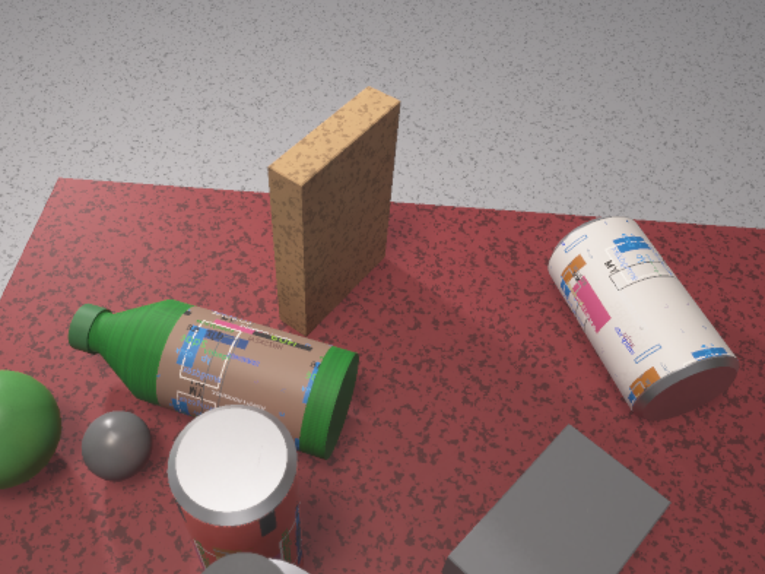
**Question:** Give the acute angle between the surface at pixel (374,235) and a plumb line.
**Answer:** 0 degrees

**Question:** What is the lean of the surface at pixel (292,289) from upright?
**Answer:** 0 degrees

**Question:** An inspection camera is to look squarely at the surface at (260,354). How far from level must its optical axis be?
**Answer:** 89 degrees

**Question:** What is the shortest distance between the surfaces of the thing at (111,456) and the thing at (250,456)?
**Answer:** 5.6 cm

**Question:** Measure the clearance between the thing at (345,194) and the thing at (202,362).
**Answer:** 2.6 cm

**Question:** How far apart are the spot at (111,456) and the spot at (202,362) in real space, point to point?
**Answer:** 7.1 cm

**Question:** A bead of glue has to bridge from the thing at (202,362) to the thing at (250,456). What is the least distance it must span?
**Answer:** 3.2 cm

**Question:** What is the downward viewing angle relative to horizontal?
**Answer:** 51 degrees

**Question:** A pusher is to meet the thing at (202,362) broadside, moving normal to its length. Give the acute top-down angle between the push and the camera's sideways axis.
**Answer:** 78 degrees

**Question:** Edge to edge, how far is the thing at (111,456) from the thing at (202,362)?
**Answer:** 1.0 cm

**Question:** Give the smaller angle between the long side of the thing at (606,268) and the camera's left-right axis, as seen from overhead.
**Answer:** 72 degrees

